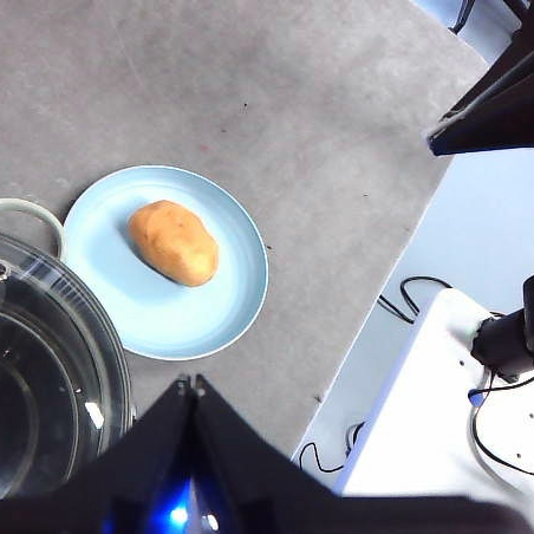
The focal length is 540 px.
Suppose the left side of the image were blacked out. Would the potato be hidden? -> Yes
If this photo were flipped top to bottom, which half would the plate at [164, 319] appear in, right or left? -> Left
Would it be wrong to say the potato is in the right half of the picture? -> Yes
